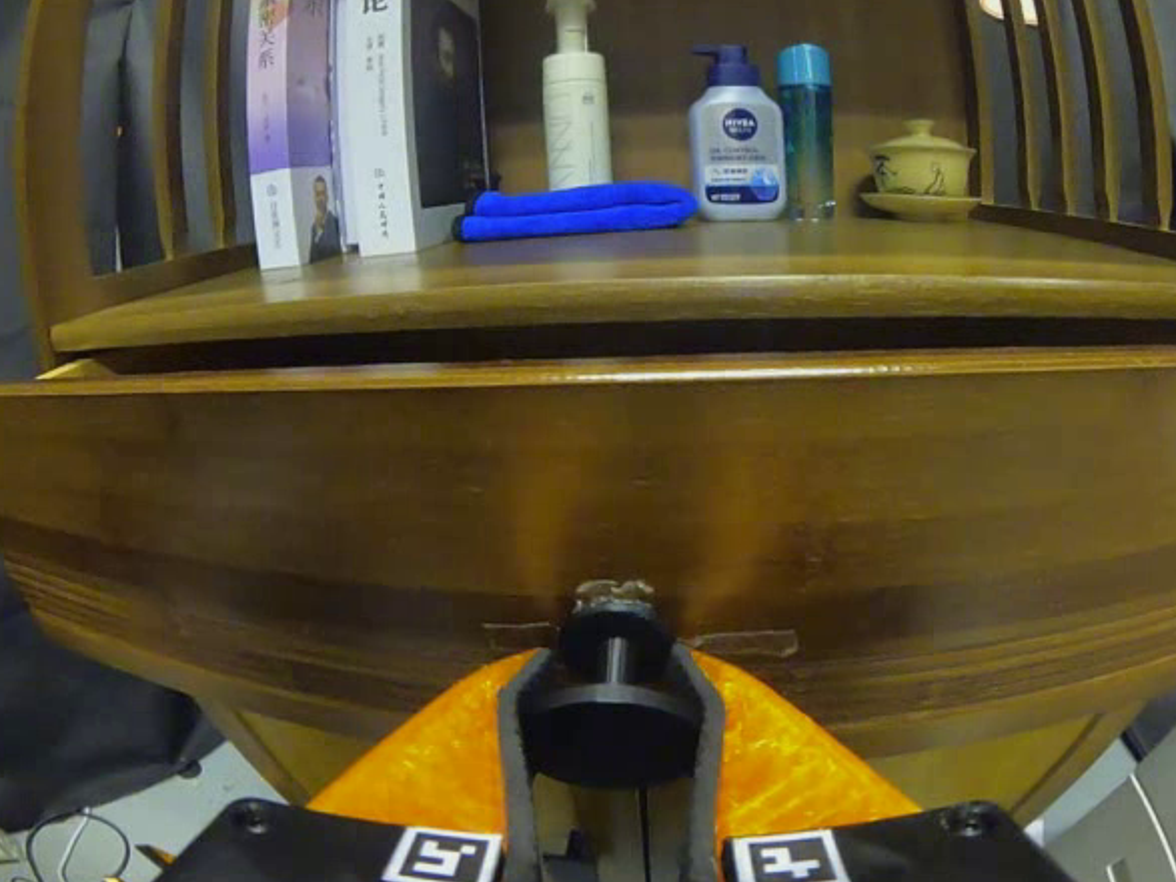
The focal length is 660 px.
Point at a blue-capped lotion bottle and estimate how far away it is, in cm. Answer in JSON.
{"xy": [738, 141], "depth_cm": 38.6}
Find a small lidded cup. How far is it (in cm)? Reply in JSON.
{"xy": [920, 165], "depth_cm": 39.1}
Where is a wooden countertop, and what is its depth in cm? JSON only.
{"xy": [1034, 279], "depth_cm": 16.8}
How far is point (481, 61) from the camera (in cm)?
46.8
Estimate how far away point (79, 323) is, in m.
0.227
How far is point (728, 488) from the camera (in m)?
0.142
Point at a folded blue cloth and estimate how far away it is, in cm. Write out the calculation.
Pixel: (575, 211)
Edges: (462, 218), (694, 202)
Apparent size = √((694 − 462)² + (218 − 202)²) = 233 px
Actual size ≈ 13.5 cm
Depth = focal length × actual size ÷ apparent size = 660 × 13.5 ÷ 233 = 38.2 cm
